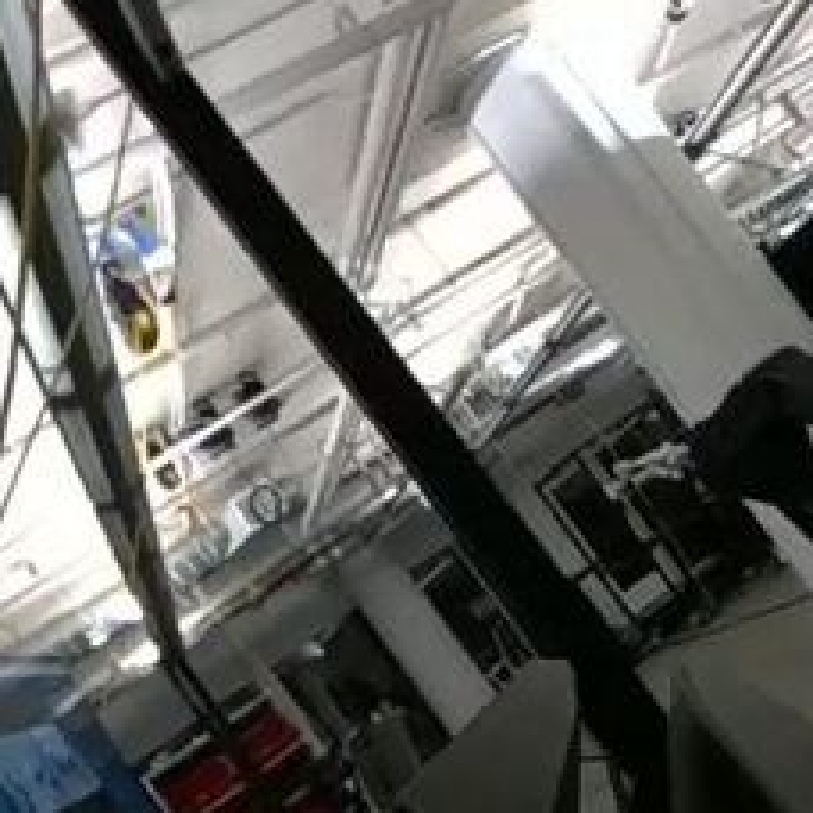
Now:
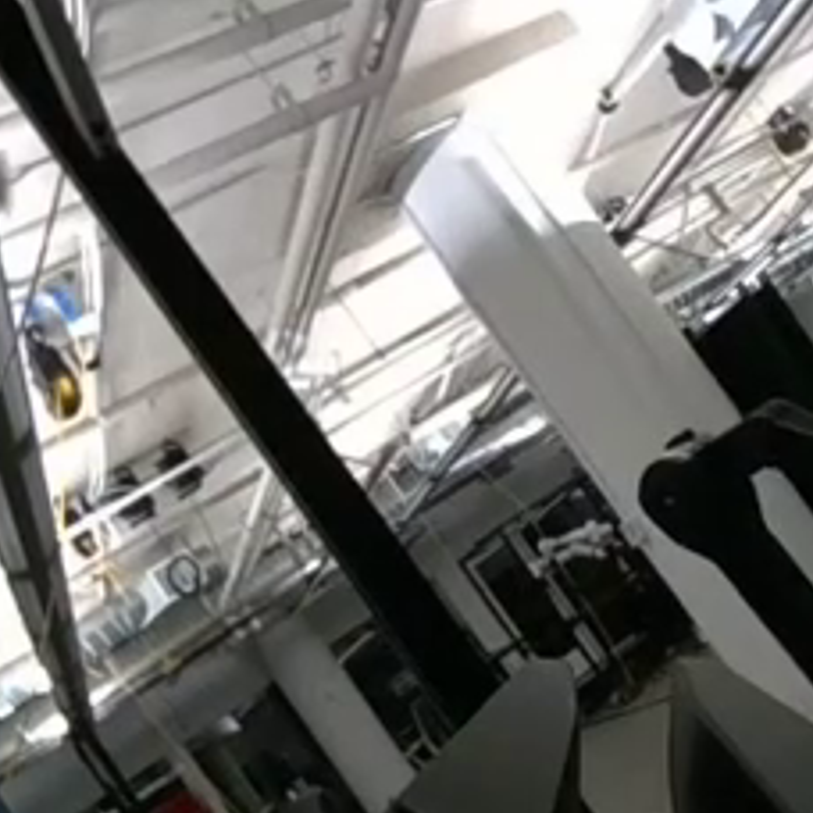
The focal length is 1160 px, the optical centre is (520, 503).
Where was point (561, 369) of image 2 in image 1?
[635, 289]
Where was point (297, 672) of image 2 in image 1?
[378, 597]
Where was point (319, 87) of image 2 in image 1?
[382, 7]
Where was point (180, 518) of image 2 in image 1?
[258, 449]
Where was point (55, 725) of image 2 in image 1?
[147, 652]
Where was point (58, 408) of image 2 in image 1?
[137, 342]
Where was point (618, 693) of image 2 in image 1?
[697, 614]
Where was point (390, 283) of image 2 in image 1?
[459, 207]
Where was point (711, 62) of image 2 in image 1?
out of view
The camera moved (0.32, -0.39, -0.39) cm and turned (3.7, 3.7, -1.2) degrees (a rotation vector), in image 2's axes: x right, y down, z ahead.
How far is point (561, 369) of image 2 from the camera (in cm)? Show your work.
In image 1: (635, 289)
Lens distortion: small
With the camera's turn undone = (635, 289) rotated by (-3.7, -3.7, 1.2) degrees = (563, 368)
Disparity in x = 563 - 561 = 2 px, too small to triangulate
Depth by eye: about 419.3 cm
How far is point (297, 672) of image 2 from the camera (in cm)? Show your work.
In image 1: (378, 597)
Lens distortion: small
With the camera's turn undone = (378, 597) rotated by (-3.7, -3.7, 1.2) degrees = (297, 670)
Disparity in y = 670 - 672 = -2 px, too small to triangulate
Depth by eye: about 508.8 cm
